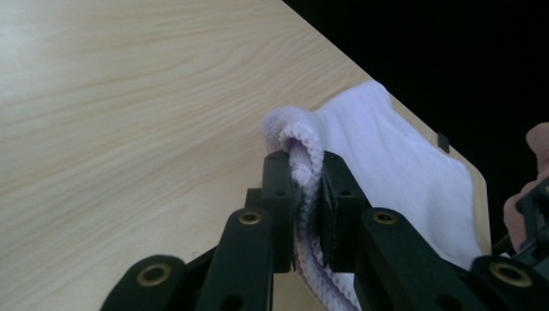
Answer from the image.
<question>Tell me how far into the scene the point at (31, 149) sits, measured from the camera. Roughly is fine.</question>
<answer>~0.16m</answer>
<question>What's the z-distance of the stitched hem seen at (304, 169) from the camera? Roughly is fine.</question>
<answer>~0.10m</answer>
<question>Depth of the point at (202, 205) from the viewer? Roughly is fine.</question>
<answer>~0.18m</answer>
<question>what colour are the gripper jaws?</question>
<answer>The gripper jaws are black.</answer>
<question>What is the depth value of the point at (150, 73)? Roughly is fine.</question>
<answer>~0.23m</answer>
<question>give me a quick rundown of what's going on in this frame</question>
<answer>A black two-jaw gripper is pinching the edge of a white, slightly lavender cloth over a light wood-grain tabletop. The rest of the cloth lies toward the table's edge, with a dark area beyond it. Something skin-toned, probably part of a hand, shows at the right edge.</answer>
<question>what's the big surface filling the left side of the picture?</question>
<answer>It's a tabletop with a wood-grain finish.</answer>
